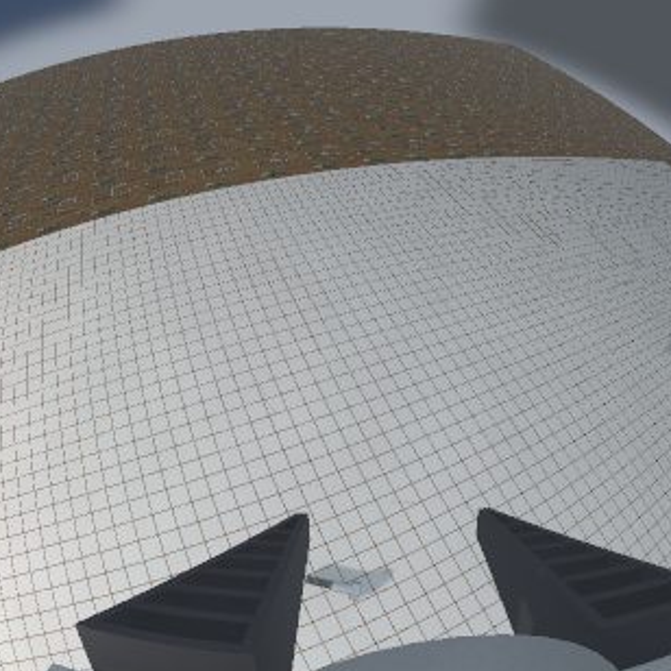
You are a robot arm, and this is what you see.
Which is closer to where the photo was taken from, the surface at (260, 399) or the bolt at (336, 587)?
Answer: the bolt at (336, 587)
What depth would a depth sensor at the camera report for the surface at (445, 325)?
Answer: 33.0 centimetres
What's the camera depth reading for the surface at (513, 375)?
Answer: 30.5 centimetres
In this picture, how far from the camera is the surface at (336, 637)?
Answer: 19.0 centimetres
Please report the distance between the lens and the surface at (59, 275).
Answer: 33.1 centimetres
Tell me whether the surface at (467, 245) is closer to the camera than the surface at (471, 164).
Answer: yes
